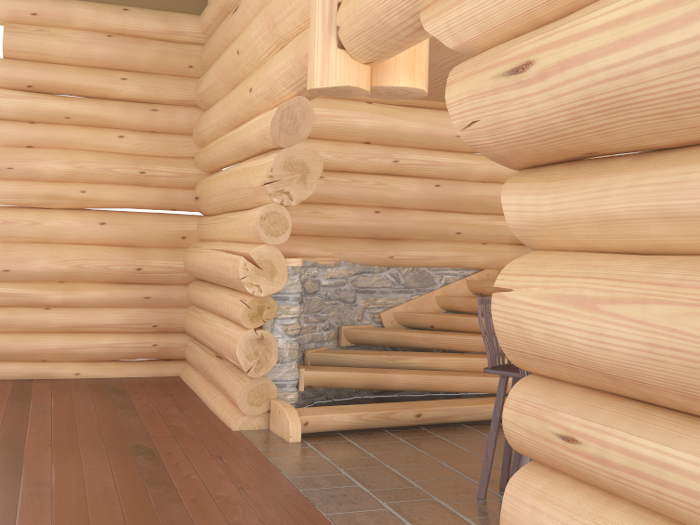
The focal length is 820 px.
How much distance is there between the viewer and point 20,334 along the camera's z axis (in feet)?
31.1

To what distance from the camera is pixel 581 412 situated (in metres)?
2.62

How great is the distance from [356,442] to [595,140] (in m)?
4.70

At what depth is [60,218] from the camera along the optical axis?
31.4ft

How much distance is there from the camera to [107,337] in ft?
32.1

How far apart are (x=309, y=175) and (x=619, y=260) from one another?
465 centimetres

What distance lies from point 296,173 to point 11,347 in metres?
4.52

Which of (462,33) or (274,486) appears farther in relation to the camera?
(274,486)

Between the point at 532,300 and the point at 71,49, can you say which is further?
the point at 71,49

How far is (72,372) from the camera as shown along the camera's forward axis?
379 inches

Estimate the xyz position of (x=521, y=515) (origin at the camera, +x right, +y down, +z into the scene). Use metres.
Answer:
(0.59, 0.86, 2.84)

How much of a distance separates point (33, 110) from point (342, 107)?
355 centimetres

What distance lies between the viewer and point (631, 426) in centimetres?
239

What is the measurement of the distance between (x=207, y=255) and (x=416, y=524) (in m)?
4.31

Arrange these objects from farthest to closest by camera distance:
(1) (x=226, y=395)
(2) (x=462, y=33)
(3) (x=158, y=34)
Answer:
1. (3) (x=158, y=34)
2. (1) (x=226, y=395)
3. (2) (x=462, y=33)

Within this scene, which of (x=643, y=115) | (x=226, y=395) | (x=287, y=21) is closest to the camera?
(x=643, y=115)

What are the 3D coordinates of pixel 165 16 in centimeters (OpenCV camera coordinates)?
(-220, -295, 983)

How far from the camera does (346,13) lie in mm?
4754

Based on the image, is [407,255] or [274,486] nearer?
[274,486]

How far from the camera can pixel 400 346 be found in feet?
28.5

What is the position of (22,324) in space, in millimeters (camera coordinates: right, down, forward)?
(-3724, 707, 9456)

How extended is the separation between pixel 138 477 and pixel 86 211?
4869 millimetres

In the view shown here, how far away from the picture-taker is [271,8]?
21.1 ft
